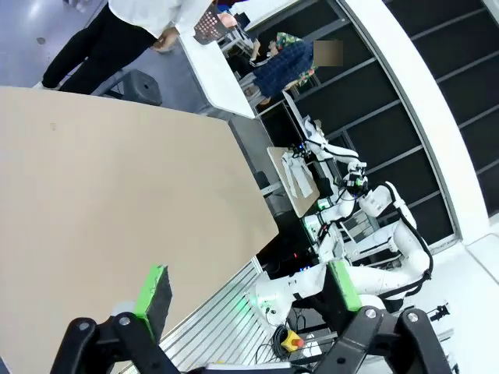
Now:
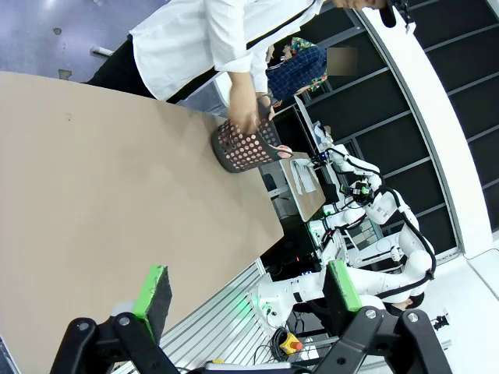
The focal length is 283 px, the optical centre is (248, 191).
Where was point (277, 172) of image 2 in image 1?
[269, 169]
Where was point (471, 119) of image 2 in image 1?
[462, 105]
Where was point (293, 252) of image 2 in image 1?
[290, 249]
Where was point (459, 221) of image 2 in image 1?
[455, 208]
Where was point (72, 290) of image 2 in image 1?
[66, 301]
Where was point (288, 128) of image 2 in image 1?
[279, 124]
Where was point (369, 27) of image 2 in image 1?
[354, 18]
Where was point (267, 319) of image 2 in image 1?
[266, 318]
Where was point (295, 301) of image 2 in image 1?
[295, 299]
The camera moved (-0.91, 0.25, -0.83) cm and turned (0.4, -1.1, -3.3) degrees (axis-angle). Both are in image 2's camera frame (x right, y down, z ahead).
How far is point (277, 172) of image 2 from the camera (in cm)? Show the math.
Same point in image 1: (269, 169)
Lens distortion: small
Without the rotation = (269, 169) rotated by (-0.4, 1.1, 3.3) degrees = (276, 172)
Disparity in x = 276 − 277 = -1 px, too small to triangulate
Depth ≈ 298.2 cm
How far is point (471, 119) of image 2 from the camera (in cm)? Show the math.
Same point in image 1: (462, 105)
Lens distortion: too large to triangulate
Depth ≈ 330.1 cm
